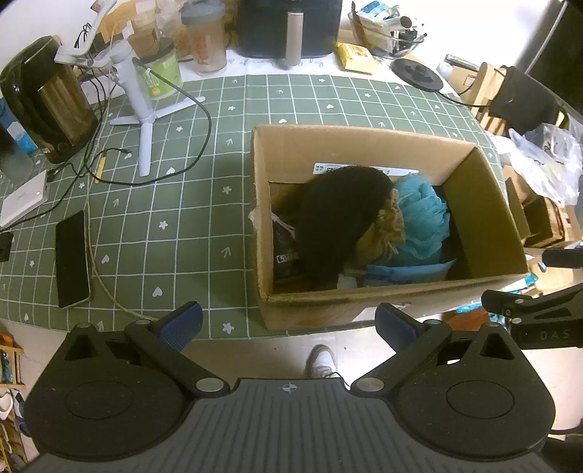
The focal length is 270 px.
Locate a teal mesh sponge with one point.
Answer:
(422, 222)

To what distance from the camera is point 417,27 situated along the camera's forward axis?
0.503 m

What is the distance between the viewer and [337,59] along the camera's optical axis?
564mm

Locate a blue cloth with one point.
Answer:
(405, 273)

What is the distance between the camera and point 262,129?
23.1cm

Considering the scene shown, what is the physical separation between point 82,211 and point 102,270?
11.7 centimetres

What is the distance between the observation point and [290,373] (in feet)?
3.138

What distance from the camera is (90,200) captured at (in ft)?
1.228

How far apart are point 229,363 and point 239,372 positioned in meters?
0.051

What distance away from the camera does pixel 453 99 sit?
0.548 meters

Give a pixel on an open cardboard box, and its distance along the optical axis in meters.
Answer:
(364, 140), 0.247 meters

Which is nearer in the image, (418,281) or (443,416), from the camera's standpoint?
(443,416)

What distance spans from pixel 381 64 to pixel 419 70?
10.5 centimetres

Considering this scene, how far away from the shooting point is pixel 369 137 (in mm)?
245

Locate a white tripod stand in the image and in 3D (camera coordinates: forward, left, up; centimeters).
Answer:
[144, 112], at (39.0, 25.5, 23.0)

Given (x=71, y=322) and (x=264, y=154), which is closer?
(x=264, y=154)

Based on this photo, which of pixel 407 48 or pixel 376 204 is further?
pixel 407 48

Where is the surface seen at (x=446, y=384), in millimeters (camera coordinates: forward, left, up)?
(54, -40, -36)

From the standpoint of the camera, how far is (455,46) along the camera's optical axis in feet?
2.375

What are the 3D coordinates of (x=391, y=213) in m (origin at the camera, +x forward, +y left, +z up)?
(0.278, -0.111, 0.032)

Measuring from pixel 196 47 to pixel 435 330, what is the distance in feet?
1.987

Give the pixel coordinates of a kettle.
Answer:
(47,102)

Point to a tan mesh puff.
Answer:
(392,224)
